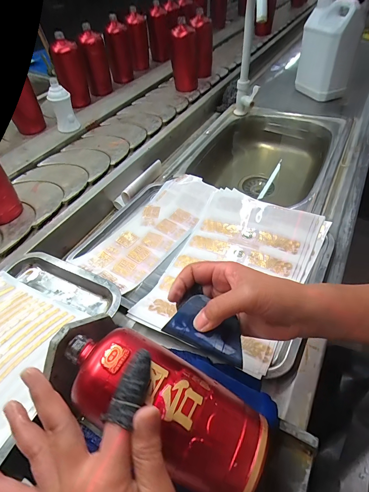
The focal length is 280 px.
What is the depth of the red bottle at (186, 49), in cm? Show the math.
Edges: (182, 16), (185, 92)
Actual span ≈ 24.9 cm
Span in the image = sqrt((185 - 182)^2 + (92 - 16)^2) = 76 px
Depth = focal length * actual span / span in the image = 280 * 24.9 / 76 = 91.7 cm
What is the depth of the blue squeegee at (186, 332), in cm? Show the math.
Edges: (161, 329), (242, 368)
Actual span ≈ 8.5 cm
Span in the image = sqrt((242 - 161)^2 + (368 - 329)^2) = 90 px
Depth = focal length * actual span / span in the image = 280 * 8.5 / 90 = 26.4 cm
